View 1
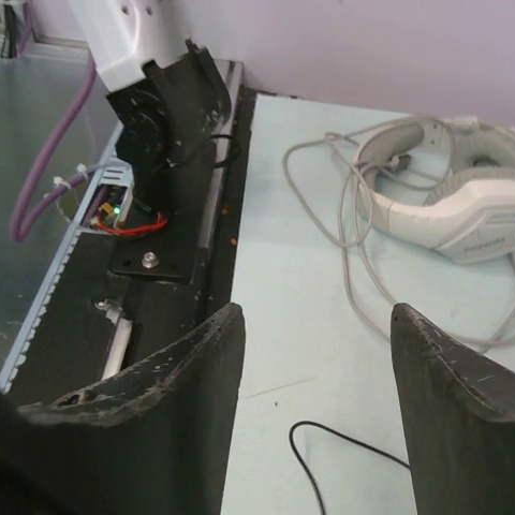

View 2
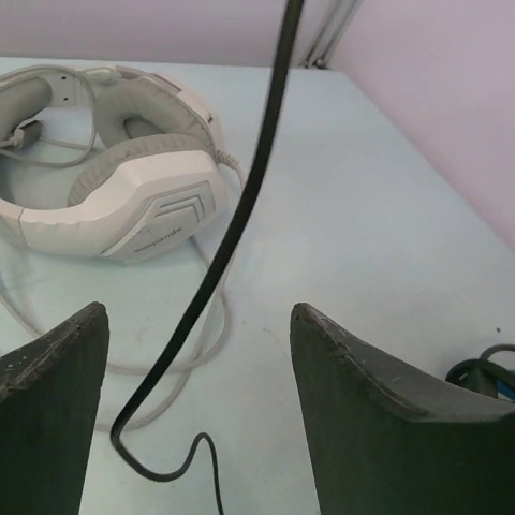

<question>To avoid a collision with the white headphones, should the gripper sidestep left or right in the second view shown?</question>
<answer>Right</answer>
